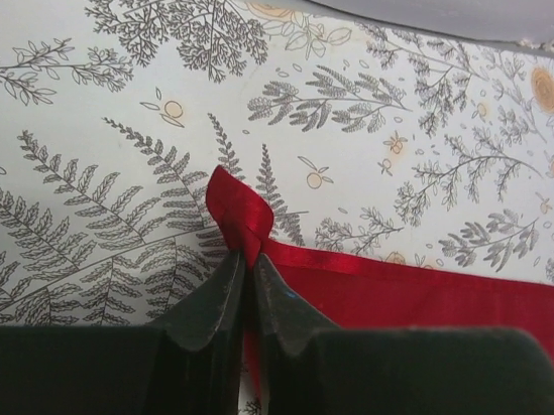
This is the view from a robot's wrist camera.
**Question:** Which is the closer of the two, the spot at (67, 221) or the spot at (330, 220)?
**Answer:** the spot at (67, 221)

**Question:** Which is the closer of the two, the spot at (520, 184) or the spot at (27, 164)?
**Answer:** the spot at (27, 164)

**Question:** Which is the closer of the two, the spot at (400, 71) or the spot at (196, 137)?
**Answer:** the spot at (196, 137)

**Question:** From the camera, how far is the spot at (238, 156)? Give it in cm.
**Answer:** 17.3 cm

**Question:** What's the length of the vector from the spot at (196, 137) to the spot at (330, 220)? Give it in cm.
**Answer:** 7.5 cm

